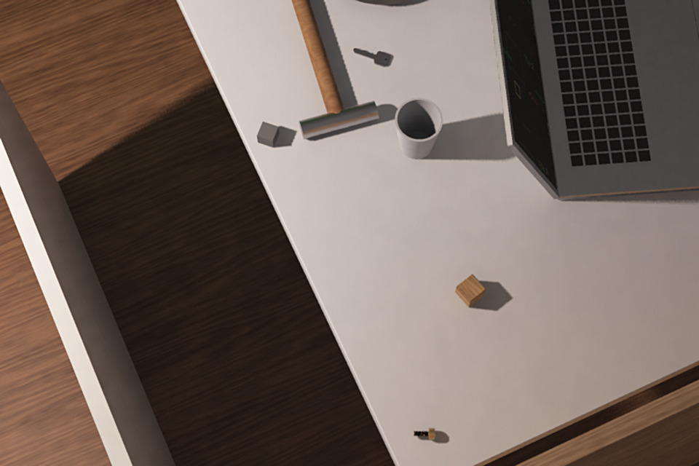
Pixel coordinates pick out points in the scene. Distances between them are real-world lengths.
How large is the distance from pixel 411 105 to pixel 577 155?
245 mm

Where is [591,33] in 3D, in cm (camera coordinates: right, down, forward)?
(35.0, -28.8, 192.7)

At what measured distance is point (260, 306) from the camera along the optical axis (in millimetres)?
2436

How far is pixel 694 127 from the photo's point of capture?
1.876 m

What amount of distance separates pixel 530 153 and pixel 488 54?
0.256 meters

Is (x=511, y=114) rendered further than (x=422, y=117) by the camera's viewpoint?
No

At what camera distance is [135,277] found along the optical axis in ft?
8.055

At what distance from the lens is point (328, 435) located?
2356 mm

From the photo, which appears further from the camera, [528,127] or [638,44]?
[638,44]

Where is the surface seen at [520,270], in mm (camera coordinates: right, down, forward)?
(234, 51, 1818)

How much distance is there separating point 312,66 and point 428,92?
6.69 inches

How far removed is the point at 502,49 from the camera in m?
1.702

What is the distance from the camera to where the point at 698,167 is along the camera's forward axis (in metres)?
1.856

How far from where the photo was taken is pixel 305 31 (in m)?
1.917

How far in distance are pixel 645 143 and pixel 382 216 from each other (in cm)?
38.4

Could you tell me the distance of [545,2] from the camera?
194.4 cm

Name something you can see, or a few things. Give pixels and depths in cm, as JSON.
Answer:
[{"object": "cube", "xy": [470, 290], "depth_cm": 177.9}, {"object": "cup", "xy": [418, 127], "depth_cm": 187.6}]

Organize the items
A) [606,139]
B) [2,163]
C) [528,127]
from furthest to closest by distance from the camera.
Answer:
[606,139] > [528,127] > [2,163]
